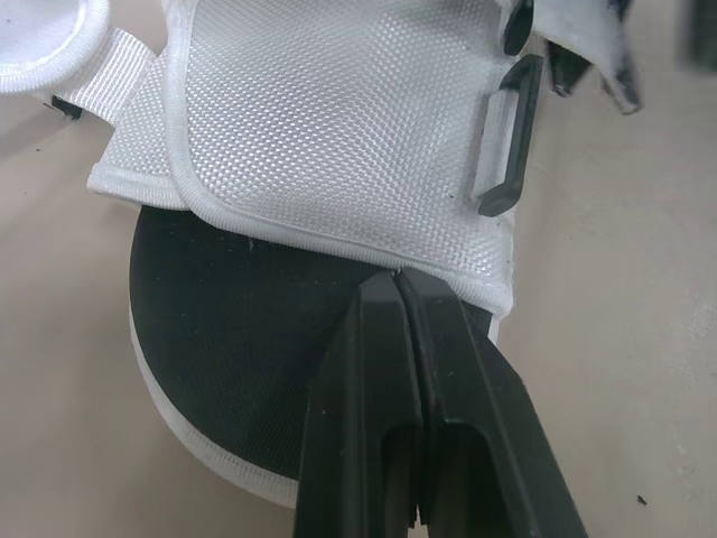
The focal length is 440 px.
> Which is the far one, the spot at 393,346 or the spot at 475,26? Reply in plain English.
Of the two, the spot at 393,346 and the spot at 475,26, the farther is the spot at 475,26.
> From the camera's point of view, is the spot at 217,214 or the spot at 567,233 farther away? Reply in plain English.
Between the spot at 567,233 and the spot at 217,214, the object deeper in the scene is the spot at 567,233.
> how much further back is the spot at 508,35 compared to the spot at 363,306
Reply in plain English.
Subtracting the depth of the spot at 363,306 from that of the spot at 508,35 gives 3.8 centimetres.
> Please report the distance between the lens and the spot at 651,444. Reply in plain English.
Relative to the camera, the spot at 651,444 sits at a depth of 10.3 centimetres.
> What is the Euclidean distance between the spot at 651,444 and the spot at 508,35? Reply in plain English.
The real-world distance between the spot at 651,444 and the spot at 508,35 is approximately 10.6 centimetres.
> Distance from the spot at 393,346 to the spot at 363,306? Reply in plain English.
Measured point to point, the spot at 363,306 and the spot at 393,346 are 1.0 centimetres apart.
